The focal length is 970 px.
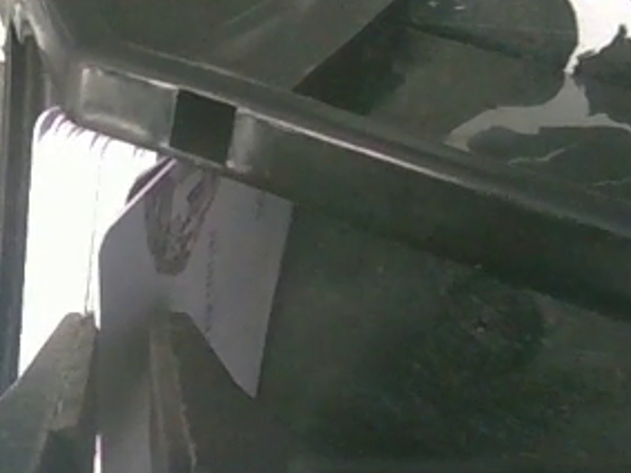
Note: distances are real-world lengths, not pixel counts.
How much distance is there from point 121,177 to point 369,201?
42mm

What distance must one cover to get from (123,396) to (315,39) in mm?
58

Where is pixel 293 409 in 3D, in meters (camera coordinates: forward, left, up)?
(0.214, 0.006, -0.037)

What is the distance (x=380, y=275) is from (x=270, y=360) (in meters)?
0.033

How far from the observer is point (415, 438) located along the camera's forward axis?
0.678 ft

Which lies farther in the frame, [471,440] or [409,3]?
[471,440]

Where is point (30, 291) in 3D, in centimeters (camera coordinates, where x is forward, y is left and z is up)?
(14.1, 4.3, -0.8)

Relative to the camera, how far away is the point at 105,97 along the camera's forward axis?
0.365 ft

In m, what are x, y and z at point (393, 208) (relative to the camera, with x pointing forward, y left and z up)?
(0.107, -0.008, 0.003)

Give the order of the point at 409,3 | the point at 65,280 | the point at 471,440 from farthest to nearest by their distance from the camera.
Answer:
the point at 471,440 > the point at 409,3 > the point at 65,280

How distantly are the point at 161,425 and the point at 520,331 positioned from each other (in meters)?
0.104

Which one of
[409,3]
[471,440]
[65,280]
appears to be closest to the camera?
[65,280]

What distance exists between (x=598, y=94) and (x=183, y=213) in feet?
0.233

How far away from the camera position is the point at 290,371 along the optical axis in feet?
0.687

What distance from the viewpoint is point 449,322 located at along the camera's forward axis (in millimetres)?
193

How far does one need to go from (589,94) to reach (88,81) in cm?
9.1

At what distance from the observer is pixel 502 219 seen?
10.4cm

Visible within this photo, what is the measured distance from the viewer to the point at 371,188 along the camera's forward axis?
10.6 cm

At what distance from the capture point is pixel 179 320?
137mm

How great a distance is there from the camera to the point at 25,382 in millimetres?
106

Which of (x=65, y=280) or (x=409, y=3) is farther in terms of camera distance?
(x=409, y=3)

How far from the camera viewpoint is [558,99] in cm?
17.0
